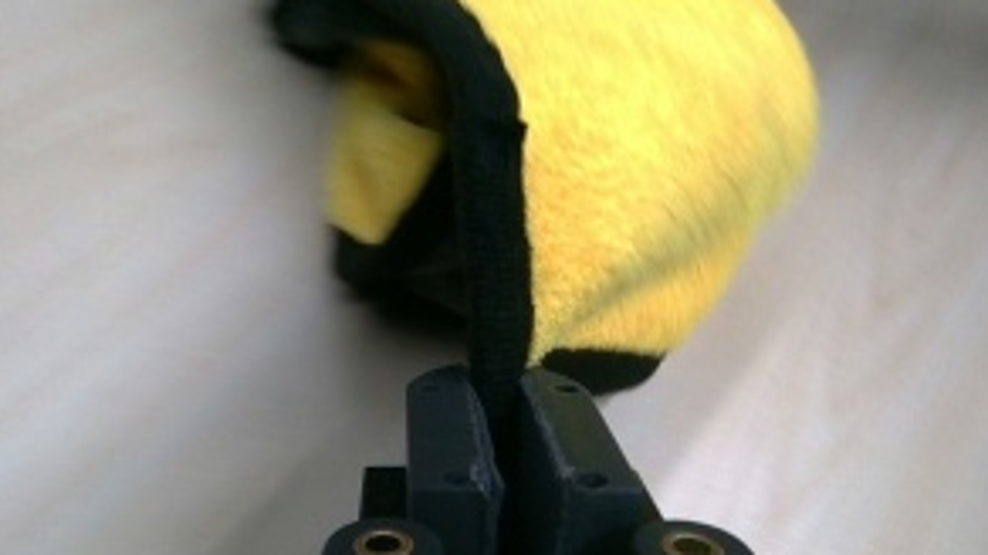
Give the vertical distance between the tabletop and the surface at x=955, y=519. It's 0 millimeters up.
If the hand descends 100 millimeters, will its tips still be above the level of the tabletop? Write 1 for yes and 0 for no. 0
